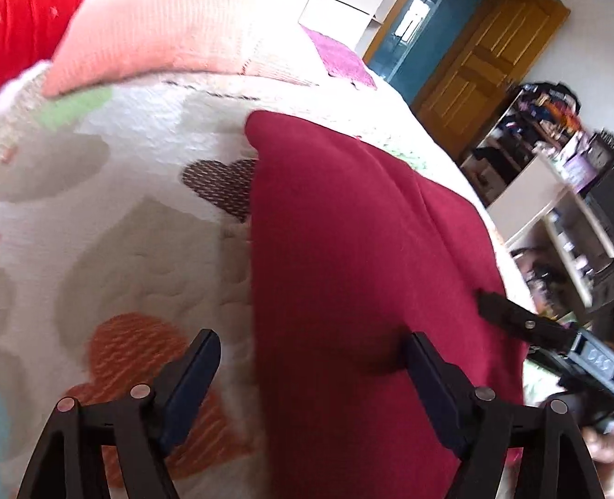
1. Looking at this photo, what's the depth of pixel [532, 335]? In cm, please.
12.3 cm from the camera.
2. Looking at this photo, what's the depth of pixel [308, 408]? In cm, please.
10.7 cm from the camera.
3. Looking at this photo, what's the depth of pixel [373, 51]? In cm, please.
208.8 cm from the camera.
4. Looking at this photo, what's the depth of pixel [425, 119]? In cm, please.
253.1 cm from the camera.
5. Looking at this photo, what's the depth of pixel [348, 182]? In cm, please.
16.1 cm from the camera.
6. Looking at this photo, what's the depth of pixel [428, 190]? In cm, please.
20.0 cm from the camera.
